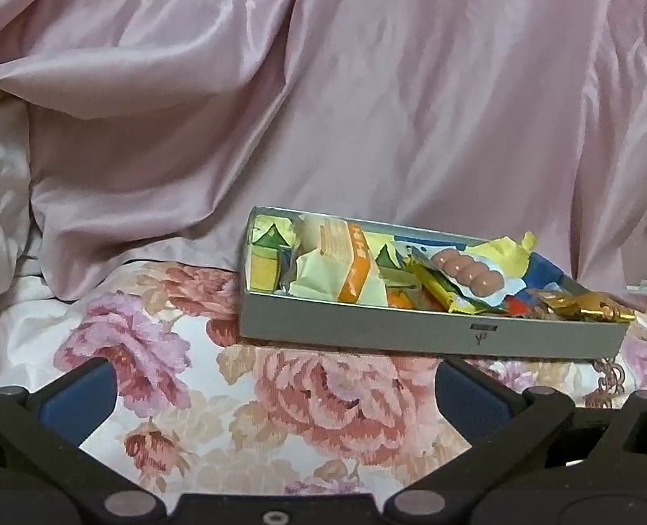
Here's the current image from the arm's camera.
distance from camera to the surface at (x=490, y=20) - 56.0cm.
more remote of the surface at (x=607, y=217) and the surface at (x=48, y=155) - The surface at (x=607, y=217).
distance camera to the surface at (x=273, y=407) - 35.3cm.
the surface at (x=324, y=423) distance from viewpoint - 35.3cm.
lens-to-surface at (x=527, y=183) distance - 69.7cm.
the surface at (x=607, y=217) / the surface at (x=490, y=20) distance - 38.3cm.
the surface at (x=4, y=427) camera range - 7.0cm.
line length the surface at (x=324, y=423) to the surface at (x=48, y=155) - 32.7cm.
